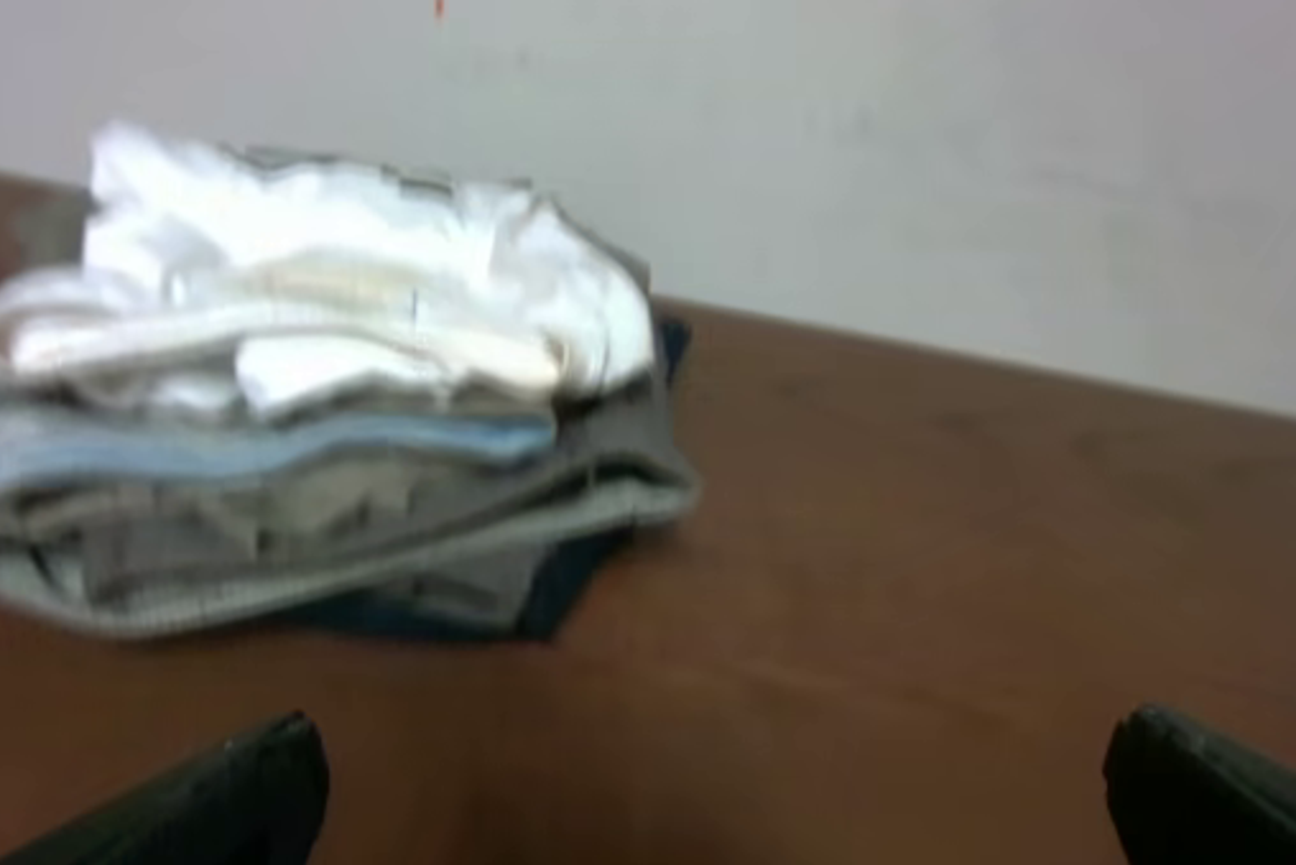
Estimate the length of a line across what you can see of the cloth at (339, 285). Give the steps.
Physical size ≈ 20.9 cm
Edge pixels: (82, 264), (644, 310)
Size in the image = √((644 - 82)² + (310 - 264)²) = 564 px
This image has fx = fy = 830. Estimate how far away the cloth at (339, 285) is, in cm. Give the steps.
Distance from the camera = focal length · physical size / size in the image = 830 · 20.9 / 564 = 30.8 cm
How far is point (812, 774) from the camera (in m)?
0.31
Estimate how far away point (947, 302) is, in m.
0.61
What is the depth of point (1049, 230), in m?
0.58
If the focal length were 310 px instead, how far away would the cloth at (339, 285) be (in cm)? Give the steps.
Distance from the camera = focal length · physical size / size in the image = 310 · 20.9 / 564 = 11.5 cm
